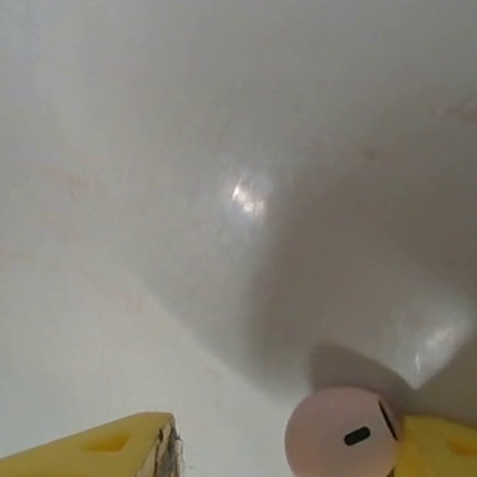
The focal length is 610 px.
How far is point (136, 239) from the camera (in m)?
0.098
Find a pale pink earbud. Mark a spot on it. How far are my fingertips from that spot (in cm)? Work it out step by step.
Where the fingertips would meet: at (287, 440), depth ≈ 9.4 cm
Pale pink earbud: at (340, 433), depth ≈ 8.5 cm
Forward = object depth - fingertip depth = 8.5 - 9.4 = -0.9 cm
Right of the fingertips ≈ 0.7 cm
Down from the fingertips ≈ -0.4 cm
Distance = √(forward² + right² + down²) = √((-0.9)² + 0.7² + (-0.4)²) = 1.2 cm
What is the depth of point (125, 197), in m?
0.095
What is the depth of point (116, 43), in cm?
8.4
